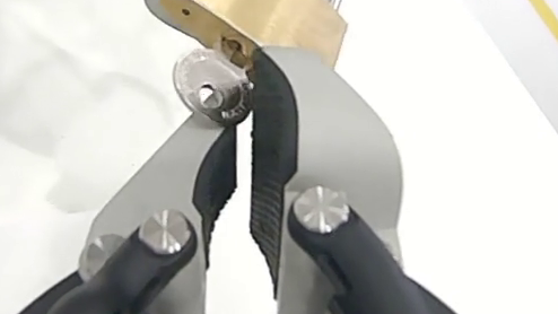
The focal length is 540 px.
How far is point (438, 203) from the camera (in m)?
0.32
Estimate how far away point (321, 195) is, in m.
0.09
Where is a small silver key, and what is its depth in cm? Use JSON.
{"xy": [209, 86], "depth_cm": 11.3}
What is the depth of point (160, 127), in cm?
26.1
